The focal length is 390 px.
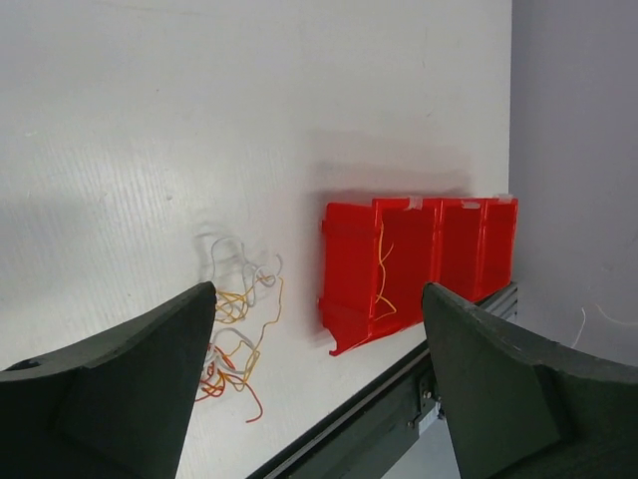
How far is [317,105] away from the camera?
413mm

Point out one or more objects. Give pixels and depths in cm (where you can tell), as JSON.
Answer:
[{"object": "yellow strand", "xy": [380, 255]}, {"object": "red tray", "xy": [419, 258], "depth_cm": 47.8}]

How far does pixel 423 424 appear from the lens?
65.7cm

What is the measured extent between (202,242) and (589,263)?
759 mm

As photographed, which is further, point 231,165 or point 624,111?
point 624,111

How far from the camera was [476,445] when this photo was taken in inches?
3.82

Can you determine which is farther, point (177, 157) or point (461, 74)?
point (461, 74)

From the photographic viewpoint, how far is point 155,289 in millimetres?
321

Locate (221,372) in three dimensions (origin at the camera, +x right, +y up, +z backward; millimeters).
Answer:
(-96, -122, -376)

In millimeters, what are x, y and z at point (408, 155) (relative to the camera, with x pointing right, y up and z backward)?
(119, 124, -536)

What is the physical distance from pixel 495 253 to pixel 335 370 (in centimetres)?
33.5

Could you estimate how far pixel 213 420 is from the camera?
37.7 cm

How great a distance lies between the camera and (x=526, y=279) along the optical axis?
861mm

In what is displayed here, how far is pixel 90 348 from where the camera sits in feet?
0.275

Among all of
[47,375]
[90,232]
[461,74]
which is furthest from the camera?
[461,74]

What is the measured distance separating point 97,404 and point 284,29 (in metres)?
0.383

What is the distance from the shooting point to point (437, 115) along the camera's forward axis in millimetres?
571

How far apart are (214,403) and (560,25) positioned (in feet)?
2.700
